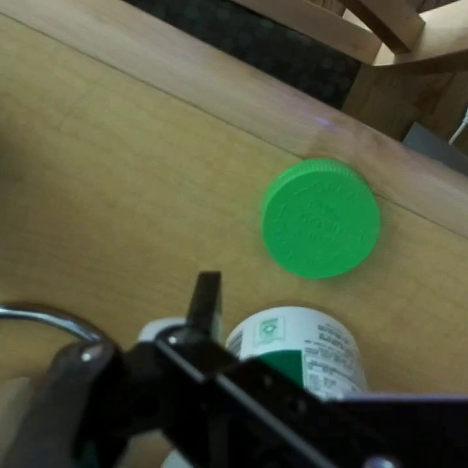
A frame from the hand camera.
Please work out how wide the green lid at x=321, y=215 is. 57 mm.
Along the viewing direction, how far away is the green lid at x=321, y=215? 231 mm.
